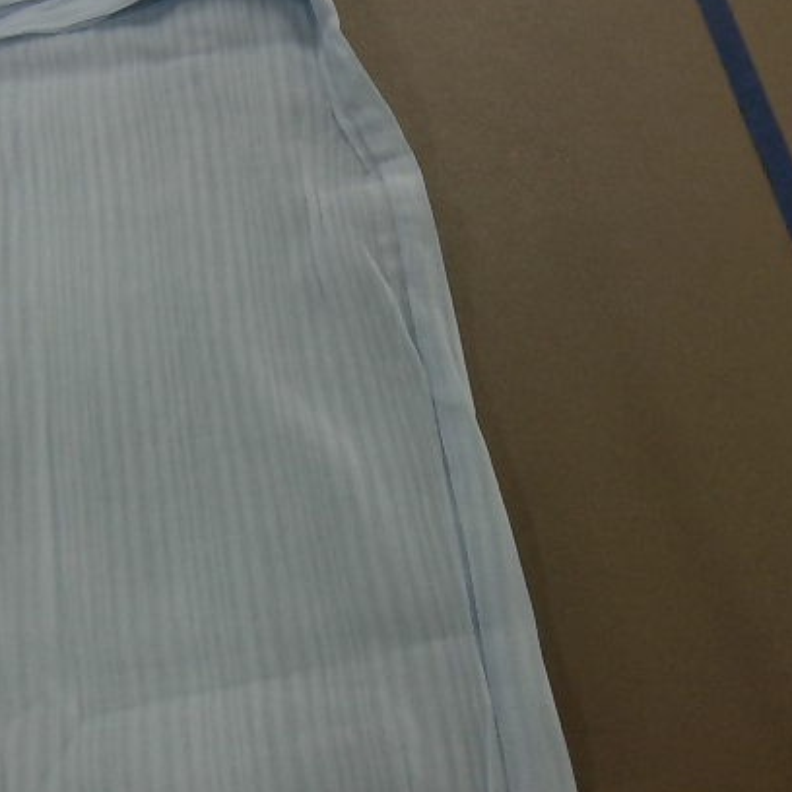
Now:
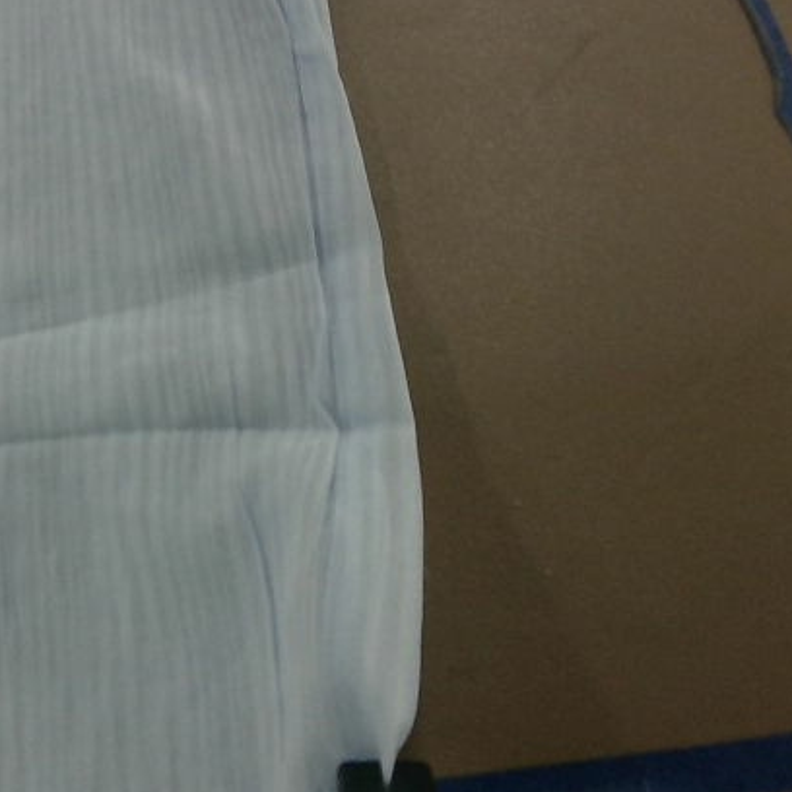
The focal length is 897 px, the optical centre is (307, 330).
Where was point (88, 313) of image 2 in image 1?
[256, 678]
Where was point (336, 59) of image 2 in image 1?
[472, 403]
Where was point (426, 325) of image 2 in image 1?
[580, 705]
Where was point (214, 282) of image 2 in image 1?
[376, 650]
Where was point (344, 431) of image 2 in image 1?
out of view
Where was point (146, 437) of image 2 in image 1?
out of view
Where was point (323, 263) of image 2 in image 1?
[480, 637]
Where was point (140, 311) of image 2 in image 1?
[307, 679]
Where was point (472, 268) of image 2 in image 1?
[620, 646]
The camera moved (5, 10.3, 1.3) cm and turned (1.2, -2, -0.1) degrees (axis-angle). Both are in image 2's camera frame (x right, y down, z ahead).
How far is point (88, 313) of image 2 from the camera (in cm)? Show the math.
In image 1: (256, 678)
Lens distortion: small
Without the rotation = (256, 678) rotated by (-1.2, 2, 0.1) degrees = (286, 699)
Parallax in y = 699 - 313 = 386 px
Pixels from centre = 699 - 330 = 369 px
Depth = (focal length · move down - pixels from centre · move ahead) / parallax = (897 · 10.3 - 369 · 1.3) / 386 = (9239.1 - 479.7) / 386 = 8759.4 / 386 = 22.7 cm
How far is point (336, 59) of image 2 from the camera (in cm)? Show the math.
In image 1: (472, 403)
Lens distortion: small
Without the rotation = (472, 403) rotated by (-1.2, 2, 0.1) degrees = (505, 423)
Parallax in y = 423 - 59 = 364 px
Pixels from centre = 423 - 330 = 93 px
Depth = (focal length · move down - pixels from centre · move ahead) / parallax = (897 · 10.3 - 93 · 1.3) / 364 = (9239.1 - 120.9) / 364 = 9118.2 / 364 = 25.1 cm
